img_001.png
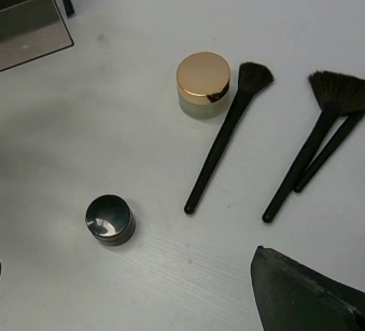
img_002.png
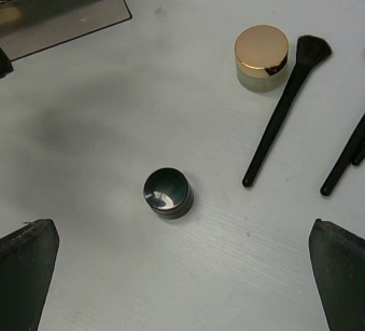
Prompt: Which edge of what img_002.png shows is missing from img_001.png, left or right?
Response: Left

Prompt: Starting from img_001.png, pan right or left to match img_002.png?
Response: Left

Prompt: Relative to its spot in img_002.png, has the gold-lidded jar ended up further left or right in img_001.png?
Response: Left

